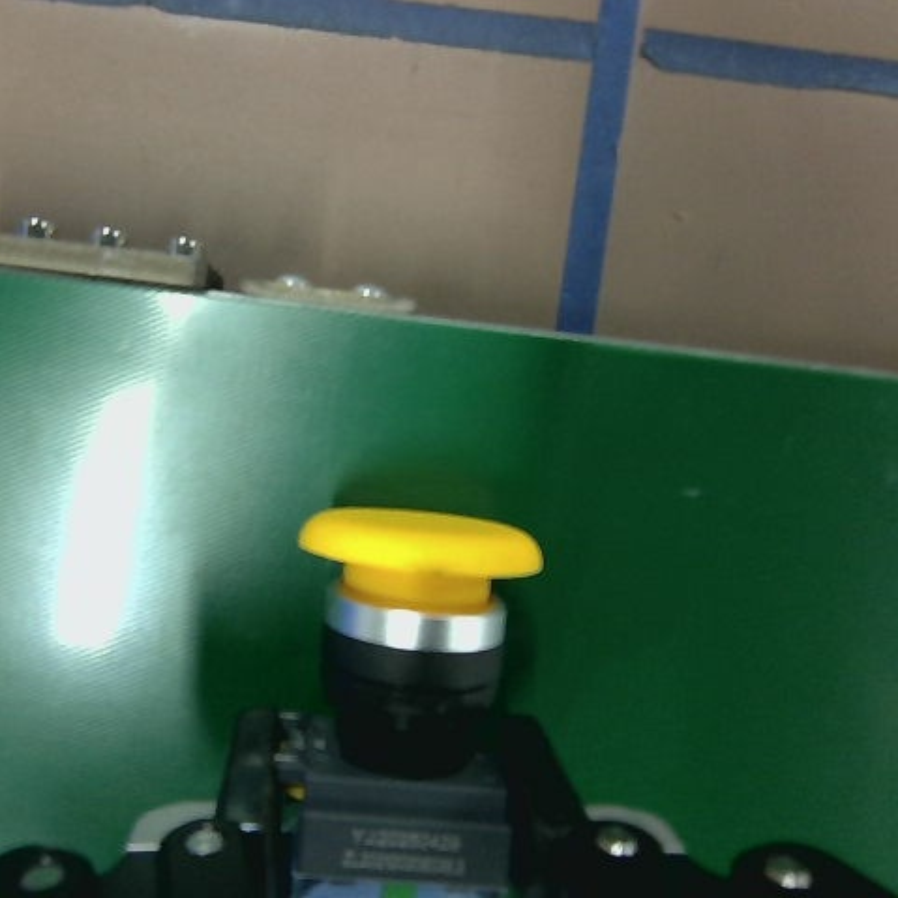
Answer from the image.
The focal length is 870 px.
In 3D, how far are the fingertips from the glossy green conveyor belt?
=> Roughly 3.3 inches.
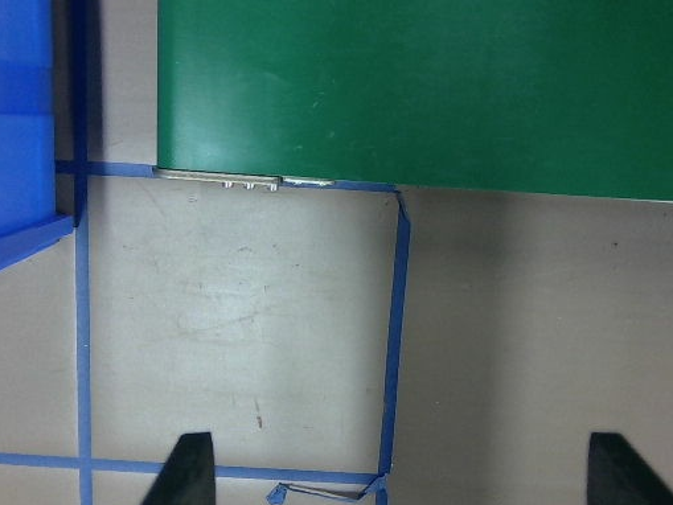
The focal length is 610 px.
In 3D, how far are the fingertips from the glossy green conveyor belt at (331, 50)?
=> Roughly 10.6 inches.
